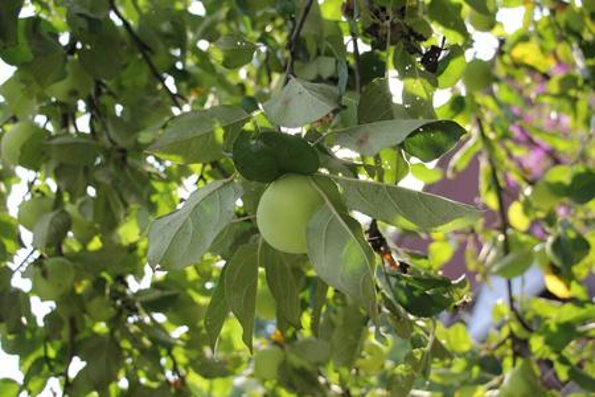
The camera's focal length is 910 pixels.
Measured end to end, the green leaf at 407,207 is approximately 7.6 cm.
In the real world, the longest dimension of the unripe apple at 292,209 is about 4.8 cm.
